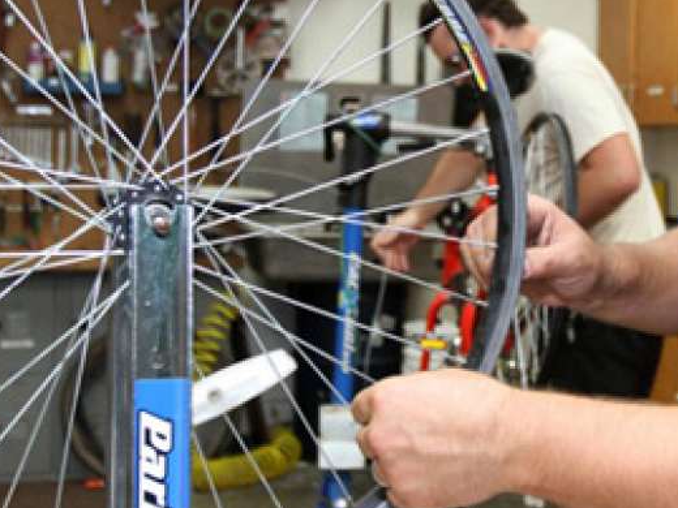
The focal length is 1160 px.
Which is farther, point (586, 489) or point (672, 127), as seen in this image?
point (672, 127)

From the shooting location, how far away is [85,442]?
3.90 m

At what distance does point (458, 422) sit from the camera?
2.56 ft

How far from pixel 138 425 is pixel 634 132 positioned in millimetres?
2249

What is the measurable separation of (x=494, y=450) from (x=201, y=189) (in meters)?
0.52

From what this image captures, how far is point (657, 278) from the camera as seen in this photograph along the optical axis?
1.20m

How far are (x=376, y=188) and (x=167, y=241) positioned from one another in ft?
11.6

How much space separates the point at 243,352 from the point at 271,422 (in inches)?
16.2

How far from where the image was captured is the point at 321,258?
4.30 metres

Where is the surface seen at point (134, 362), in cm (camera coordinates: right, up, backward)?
(-14, -7, -81)

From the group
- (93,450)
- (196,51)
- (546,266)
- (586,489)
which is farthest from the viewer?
(196,51)

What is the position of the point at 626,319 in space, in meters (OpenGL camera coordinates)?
(0.31, -0.07, -1.24)

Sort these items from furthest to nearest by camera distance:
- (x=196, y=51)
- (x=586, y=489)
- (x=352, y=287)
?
(x=196, y=51) > (x=352, y=287) > (x=586, y=489)

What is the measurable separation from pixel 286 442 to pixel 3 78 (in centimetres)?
190

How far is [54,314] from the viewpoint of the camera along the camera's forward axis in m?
4.39

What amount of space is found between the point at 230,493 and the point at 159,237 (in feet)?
11.5

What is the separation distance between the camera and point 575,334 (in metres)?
2.77

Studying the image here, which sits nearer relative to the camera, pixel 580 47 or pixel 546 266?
pixel 546 266

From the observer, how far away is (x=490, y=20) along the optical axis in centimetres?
291

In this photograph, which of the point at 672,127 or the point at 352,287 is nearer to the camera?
the point at 352,287

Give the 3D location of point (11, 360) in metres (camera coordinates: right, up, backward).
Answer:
(-1.16, -0.37, -4.31)

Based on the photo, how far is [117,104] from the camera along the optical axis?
4913 millimetres

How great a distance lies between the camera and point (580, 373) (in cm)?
276
